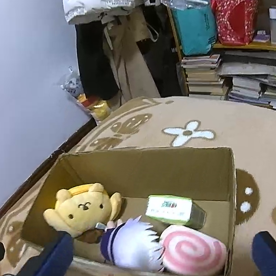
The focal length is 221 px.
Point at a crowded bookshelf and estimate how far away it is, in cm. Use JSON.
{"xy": [249, 40], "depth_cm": 85.6}
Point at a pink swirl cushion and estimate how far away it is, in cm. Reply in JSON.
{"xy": [192, 253], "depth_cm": 22.2}
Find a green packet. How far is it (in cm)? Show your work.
Position in the image: (172, 210)
Edges: (173, 224), (178, 196)
Size in pixels = sqrt((178 - 173)**2 + (224 - 196)**2) = 28 px
Physical size ~ 3.1 cm
Distance from the camera = focal length * physical size / size in pixels = 221 * 3.1 / 28 = 24.5 cm
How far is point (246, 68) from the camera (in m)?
0.96
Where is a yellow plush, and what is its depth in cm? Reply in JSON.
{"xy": [82, 210], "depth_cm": 28.0}
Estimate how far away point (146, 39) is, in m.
1.04
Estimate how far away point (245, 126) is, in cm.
43.7
